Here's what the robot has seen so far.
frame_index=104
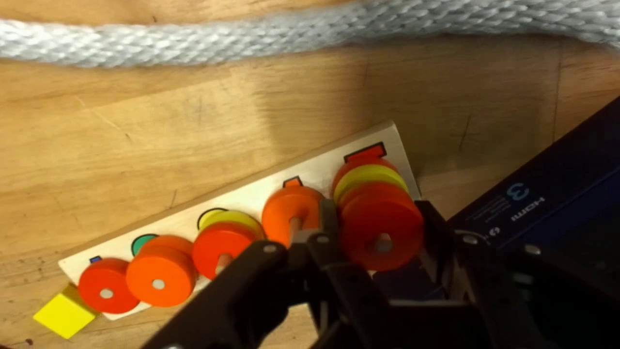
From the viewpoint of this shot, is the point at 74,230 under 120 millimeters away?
No.
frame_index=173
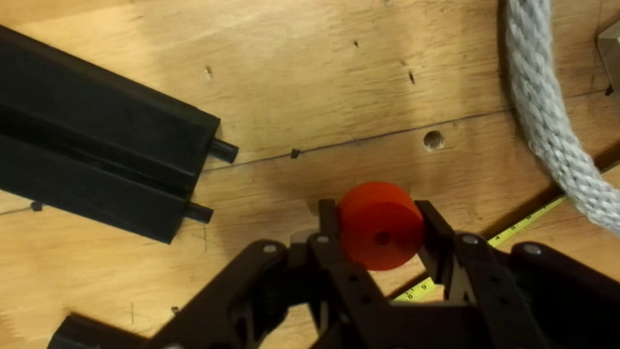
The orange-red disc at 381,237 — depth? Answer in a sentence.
Judging by eye, the orange-red disc at 381,237 is 158 millimeters from the camera.
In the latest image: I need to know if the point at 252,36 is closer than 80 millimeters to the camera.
No.
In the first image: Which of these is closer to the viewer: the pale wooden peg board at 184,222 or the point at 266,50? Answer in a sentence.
Comparing how far the pale wooden peg board at 184,222 and the point at 266,50 are from the camera, the nearer is the point at 266,50.
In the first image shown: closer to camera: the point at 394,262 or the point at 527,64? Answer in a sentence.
Between the point at 394,262 and the point at 527,64, the one closer to the camera is the point at 394,262.
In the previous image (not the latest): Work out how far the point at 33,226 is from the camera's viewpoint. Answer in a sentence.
The point at 33,226 sits 221 millimeters from the camera.
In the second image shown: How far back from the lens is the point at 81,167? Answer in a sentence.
The distance from the camera to the point at 81,167 is 155 millimeters.
